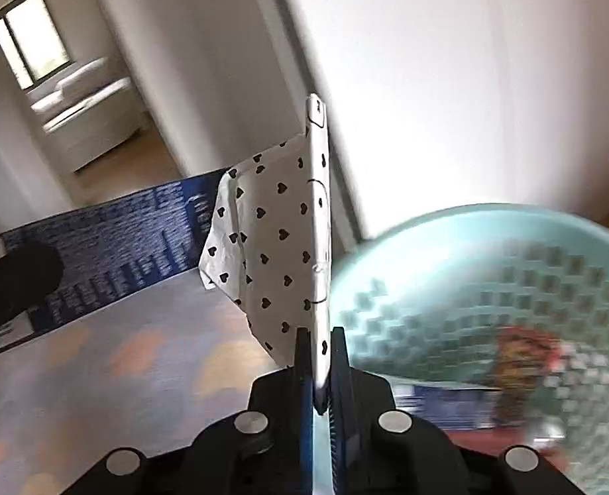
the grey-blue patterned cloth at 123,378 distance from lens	27.9 centimeters
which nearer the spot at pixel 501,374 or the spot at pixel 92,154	The spot at pixel 501,374
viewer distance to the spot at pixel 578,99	73.3 centimeters
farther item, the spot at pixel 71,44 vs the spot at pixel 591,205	The spot at pixel 71,44
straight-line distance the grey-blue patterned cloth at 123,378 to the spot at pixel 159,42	86.6 centimeters
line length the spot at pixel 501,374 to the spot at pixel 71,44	536.8 centimeters
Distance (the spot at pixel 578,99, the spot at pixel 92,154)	369.9 centimeters
